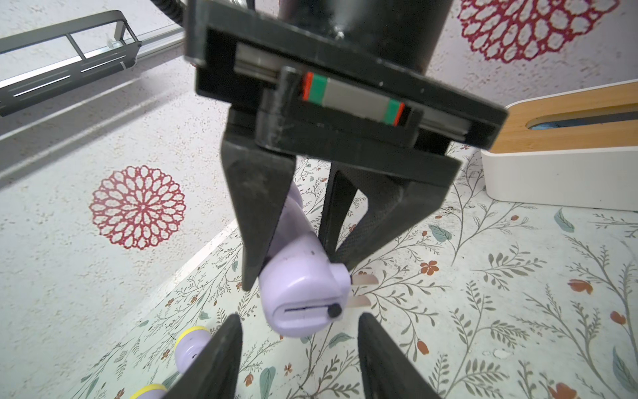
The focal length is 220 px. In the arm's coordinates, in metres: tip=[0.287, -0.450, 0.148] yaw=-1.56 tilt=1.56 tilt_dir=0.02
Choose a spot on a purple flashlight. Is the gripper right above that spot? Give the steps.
Purple flashlight: at (301, 293)
Spot straight below the gripper: (304, 323)
Offset right in the image: about 0.007 m
Offset up in the image: about 0.000 m
Image right, in the arm's axes = (cos(yaw), sin(yaw)) = (cos(-1.56), sin(-1.56)) = (0.011, -1.000)
Image up, in the arm's axes = (-sin(yaw), cos(yaw)) = (1.000, 0.011)
Move = offset right * image right + offset up * image up = 0.007 * (0.011, -1.000) + 0.000 * (1.000, 0.011) = (0.000, -0.007) m
Target = tip + move = (0.287, -0.450) + (0.000, -0.007) = (0.287, -0.457) m
Distance to move = sqrt(0.000^2 + (-0.007)^2) = 0.007 m
Lined up (within 0.02 m)? 0.007 < 0.02, so yes
